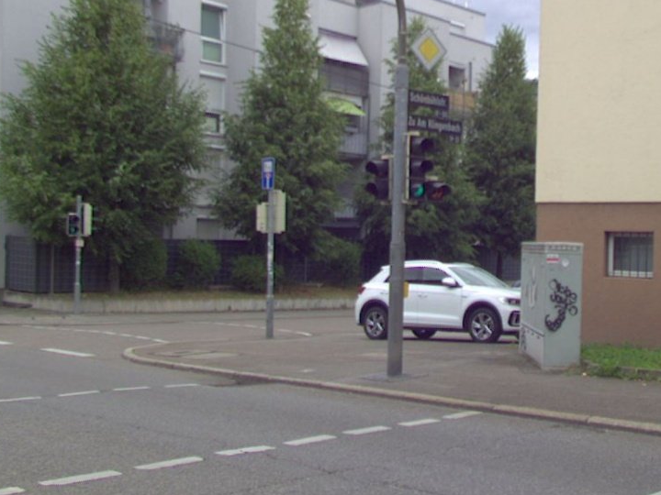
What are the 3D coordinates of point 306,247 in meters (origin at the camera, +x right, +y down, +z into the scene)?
(-0.82, 0.01, 34.03)

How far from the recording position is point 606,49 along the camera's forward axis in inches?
564

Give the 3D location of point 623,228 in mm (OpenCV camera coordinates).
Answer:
(4648, -294, 14112)

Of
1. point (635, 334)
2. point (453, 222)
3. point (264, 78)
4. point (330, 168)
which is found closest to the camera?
point (635, 334)

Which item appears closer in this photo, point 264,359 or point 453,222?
point 264,359

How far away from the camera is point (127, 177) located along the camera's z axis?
26.7m

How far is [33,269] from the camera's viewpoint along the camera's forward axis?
28.1 metres

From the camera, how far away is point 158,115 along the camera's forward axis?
27.9 meters

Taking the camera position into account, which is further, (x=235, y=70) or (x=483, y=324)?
(x=235, y=70)

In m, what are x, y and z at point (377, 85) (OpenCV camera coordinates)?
(2.20, -7.01, 40.69)

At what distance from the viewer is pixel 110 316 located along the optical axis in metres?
26.9

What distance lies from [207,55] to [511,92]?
44.3 feet

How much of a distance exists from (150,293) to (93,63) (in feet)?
24.0

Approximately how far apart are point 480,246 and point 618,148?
92.7ft

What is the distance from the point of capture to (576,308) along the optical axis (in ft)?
38.5

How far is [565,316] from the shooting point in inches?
463

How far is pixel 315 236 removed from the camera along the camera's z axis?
1250 inches

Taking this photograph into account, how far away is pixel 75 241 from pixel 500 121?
20492mm

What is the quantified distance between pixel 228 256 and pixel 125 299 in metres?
4.86

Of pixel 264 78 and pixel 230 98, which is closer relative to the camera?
pixel 264 78

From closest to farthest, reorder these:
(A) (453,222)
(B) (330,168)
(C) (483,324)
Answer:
(C) (483,324) → (B) (330,168) → (A) (453,222)

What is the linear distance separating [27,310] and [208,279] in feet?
18.7

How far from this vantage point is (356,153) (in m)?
40.7
